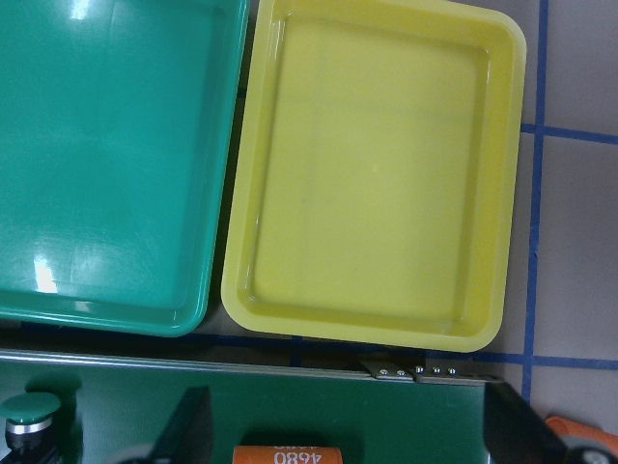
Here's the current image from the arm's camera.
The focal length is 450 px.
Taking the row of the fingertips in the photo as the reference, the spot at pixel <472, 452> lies below it.
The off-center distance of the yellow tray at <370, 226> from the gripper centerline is 5 centimetres to the right.
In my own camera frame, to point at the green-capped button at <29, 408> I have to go down.
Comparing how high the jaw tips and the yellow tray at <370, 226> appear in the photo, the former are lower.
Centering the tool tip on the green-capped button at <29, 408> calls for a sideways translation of 22 centimetres to the left.
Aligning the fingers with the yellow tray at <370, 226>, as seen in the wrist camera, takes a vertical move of 3 centimetres up.
